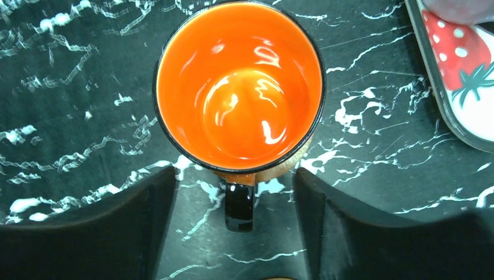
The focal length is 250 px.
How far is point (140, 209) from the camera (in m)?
0.098
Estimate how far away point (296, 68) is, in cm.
14.0
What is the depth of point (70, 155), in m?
0.225
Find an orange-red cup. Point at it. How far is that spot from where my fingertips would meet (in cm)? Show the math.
Where the fingertips would meet: at (234, 172), depth ≈ 14.9 cm
Orange-red cup: at (240, 90), depth ≈ 16.4 cm
Forward = object depth - fingertip depth = 16.4 - 14.9 = 1.5 cm
Right of the fingertips ≈ 0.4 cm
Down from the fingertips ≈ -5.1 cm
Straight-line distance = √(forward² + right² + down²) = √(1.5² + 0.4² + (-5.1)²) = 5.3 cm
